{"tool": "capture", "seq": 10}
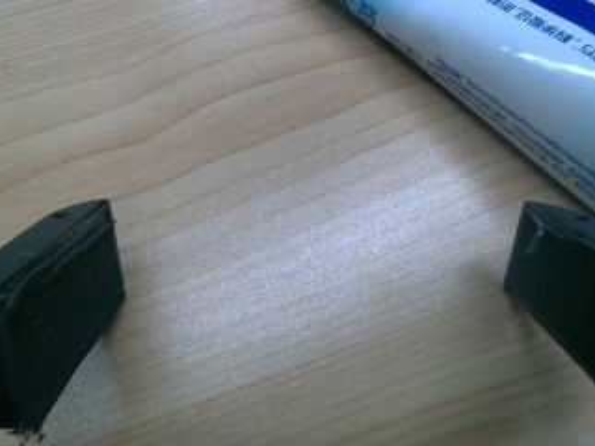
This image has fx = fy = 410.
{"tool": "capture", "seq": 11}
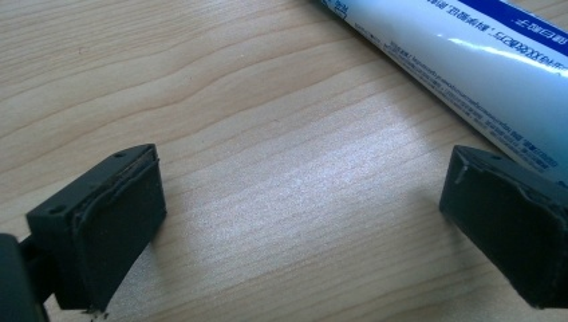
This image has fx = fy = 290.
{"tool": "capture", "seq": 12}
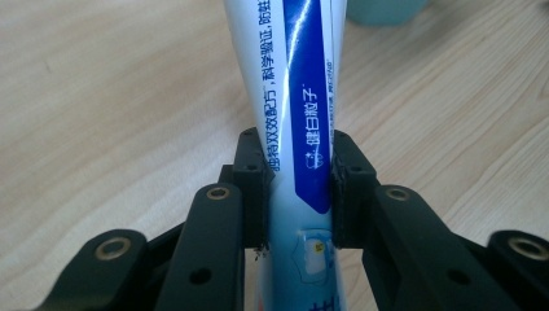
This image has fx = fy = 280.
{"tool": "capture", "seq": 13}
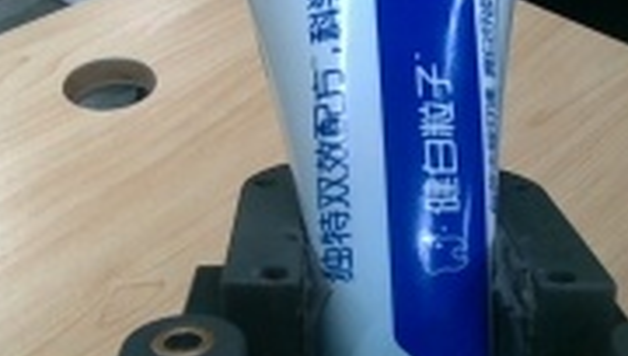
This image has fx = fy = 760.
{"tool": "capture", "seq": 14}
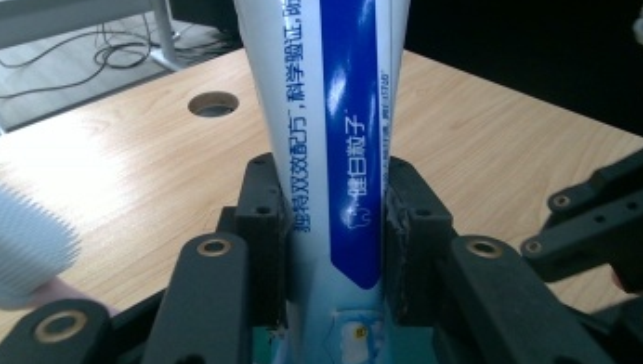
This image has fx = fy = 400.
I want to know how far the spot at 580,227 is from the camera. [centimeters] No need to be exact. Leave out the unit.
15
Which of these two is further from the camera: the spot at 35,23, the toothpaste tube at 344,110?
spot at 35,23
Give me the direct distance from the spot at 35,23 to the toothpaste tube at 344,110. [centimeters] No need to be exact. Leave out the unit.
156
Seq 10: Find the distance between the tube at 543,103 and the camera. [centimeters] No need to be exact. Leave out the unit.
10
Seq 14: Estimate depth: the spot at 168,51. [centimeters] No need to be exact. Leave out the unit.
161
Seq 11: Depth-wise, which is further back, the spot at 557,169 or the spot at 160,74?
spot at 160,74
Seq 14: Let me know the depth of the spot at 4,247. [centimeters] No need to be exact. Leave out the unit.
7
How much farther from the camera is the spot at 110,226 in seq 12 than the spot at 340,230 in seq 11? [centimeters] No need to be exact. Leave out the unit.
6
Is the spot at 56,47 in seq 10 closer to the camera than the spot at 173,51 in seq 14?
Yes.
